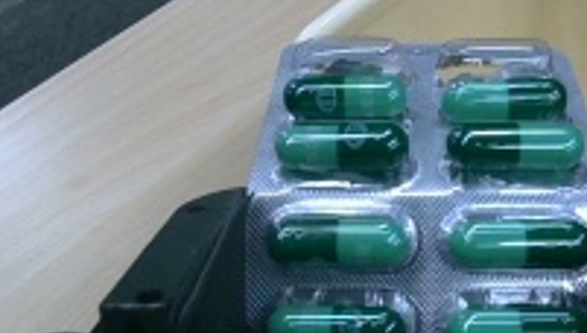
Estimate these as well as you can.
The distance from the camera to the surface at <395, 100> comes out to 10.7cm.
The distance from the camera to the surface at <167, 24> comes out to 44.5cm.
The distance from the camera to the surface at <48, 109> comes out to 40.8cm.
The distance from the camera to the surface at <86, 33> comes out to 147.0cm.
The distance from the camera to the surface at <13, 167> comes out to 38.3cm.
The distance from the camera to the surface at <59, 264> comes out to 33.8cm.
